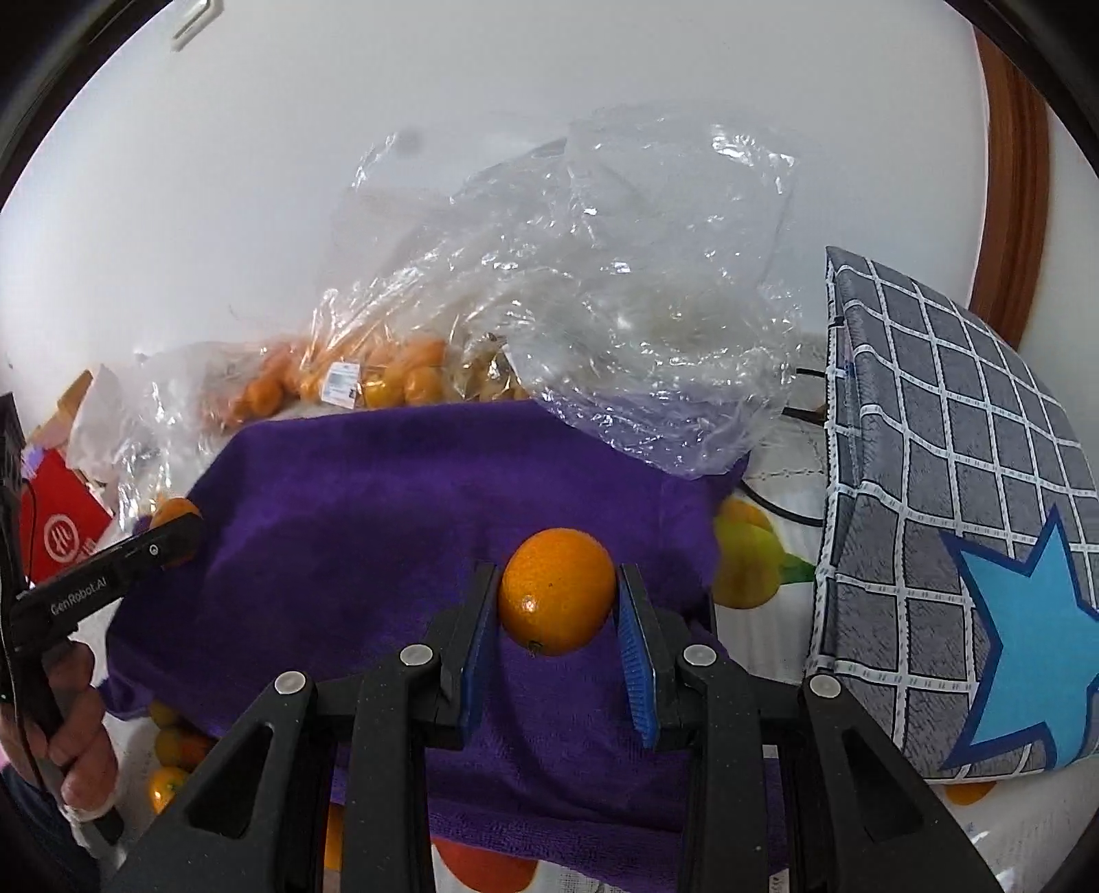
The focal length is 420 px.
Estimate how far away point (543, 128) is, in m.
0.259
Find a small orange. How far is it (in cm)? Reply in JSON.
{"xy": [558, 587], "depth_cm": 10.3}
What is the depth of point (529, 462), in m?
0.236
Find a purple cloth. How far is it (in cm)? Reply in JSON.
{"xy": [345, 528], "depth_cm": 22.5}
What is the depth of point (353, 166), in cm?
28.2
